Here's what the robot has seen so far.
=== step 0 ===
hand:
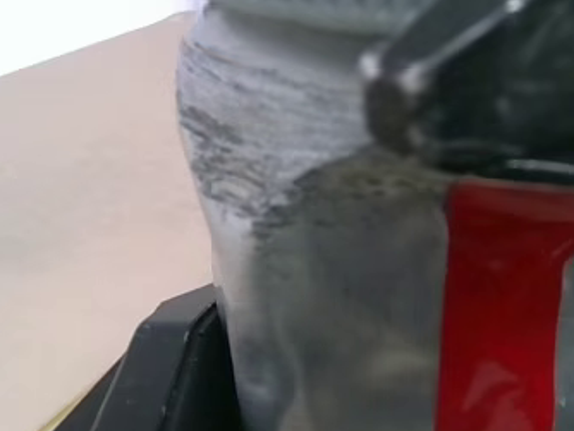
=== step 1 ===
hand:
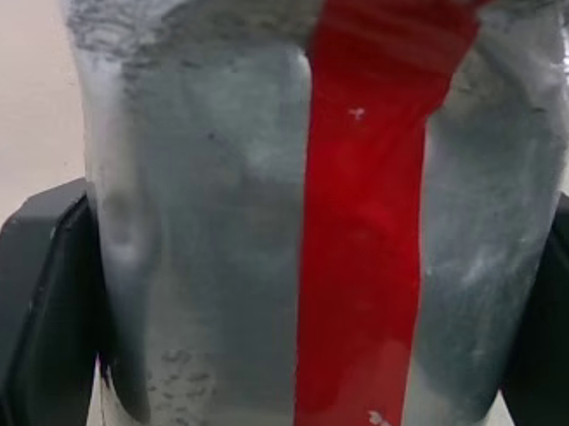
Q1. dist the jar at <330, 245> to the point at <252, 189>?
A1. 0.9 cm

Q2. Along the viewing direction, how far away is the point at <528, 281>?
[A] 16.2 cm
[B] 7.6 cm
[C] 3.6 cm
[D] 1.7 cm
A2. B

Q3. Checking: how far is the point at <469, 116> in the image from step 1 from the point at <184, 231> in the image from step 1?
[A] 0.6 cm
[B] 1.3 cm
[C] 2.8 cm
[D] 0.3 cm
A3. C

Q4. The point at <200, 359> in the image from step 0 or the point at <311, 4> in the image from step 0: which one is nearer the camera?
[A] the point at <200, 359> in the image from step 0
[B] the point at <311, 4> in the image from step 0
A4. B

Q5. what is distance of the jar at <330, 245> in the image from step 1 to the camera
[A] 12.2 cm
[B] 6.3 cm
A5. B

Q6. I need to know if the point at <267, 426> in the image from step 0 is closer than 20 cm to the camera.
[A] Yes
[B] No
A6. A

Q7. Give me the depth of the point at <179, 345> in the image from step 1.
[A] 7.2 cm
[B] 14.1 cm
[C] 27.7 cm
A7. A

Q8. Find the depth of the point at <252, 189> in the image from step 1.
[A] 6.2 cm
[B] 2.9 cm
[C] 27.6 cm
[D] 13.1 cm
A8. A

